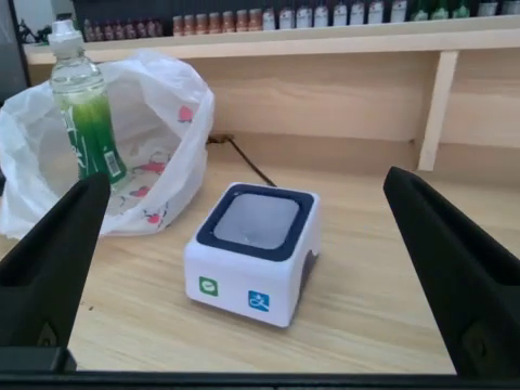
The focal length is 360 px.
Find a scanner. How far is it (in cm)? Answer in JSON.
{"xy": [252, 255], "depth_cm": 28.3}
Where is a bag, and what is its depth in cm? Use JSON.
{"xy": [159, 141], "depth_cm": 61.4}
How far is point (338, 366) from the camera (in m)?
0.26
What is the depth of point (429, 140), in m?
0.46
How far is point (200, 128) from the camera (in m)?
0.42
